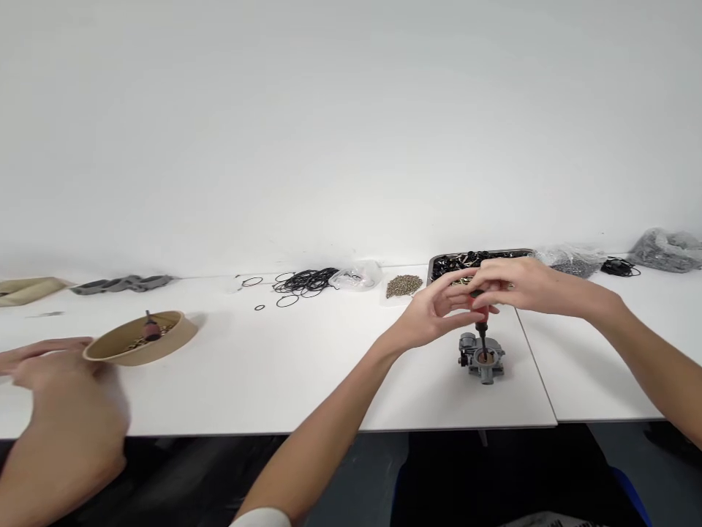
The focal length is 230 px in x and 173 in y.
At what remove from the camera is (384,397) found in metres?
0.38

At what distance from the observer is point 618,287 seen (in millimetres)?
364

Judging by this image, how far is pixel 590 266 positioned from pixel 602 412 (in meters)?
0.39

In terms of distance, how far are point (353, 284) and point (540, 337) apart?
48.3cm

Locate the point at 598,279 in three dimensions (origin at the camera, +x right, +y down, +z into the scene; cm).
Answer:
(59.3, 5.5, 40.2)

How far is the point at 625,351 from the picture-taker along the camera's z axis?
0.14m

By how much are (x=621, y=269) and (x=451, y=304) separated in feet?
1.84

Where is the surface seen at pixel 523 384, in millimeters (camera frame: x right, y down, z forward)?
(257, 258, 298)

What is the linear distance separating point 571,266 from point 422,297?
459mm

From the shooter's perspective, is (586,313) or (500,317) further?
(500,317)

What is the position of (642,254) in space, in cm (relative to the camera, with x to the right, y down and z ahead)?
(73.8, -3.2, 37.7)

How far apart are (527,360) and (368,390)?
27.7 cm

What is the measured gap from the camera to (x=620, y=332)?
0.438 ft

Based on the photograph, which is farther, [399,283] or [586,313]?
[399,283]

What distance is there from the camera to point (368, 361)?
269mm

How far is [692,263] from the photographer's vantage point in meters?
0.28

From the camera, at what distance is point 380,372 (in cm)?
26.6

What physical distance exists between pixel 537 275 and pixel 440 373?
0.31m

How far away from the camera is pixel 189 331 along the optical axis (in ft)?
2.43

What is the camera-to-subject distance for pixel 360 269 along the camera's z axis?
0.71m
